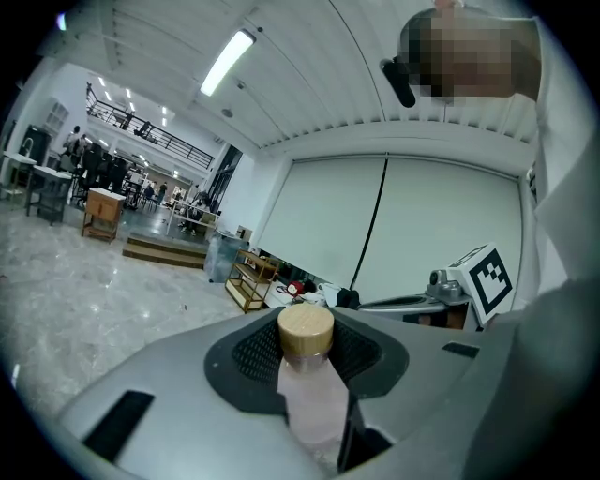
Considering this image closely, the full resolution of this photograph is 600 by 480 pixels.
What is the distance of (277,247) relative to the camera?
2.24m

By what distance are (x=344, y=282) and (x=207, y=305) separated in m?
1.64

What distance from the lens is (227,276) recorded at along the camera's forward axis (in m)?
2.12

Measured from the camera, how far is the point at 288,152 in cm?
237.8

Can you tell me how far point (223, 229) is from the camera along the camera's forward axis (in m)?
3.09

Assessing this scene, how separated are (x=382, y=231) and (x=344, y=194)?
0.69 metres

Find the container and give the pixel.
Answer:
(314, 394)

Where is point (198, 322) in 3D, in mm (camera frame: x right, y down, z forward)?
(-1009, 812, 1087)

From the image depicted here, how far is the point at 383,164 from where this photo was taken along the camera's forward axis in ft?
5.06

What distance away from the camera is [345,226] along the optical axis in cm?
170.8

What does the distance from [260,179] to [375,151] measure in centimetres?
215.8

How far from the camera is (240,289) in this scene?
2033 mm

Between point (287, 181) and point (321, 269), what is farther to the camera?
point (287, 181)

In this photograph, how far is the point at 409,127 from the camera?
3.723ft

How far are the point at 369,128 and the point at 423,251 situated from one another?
1.59 meters

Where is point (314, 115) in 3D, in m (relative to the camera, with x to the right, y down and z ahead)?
(0.182, -1.757, 1.640)

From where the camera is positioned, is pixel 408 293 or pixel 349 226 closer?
pixel 408 293

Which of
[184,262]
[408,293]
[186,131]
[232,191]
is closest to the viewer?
[408,293]
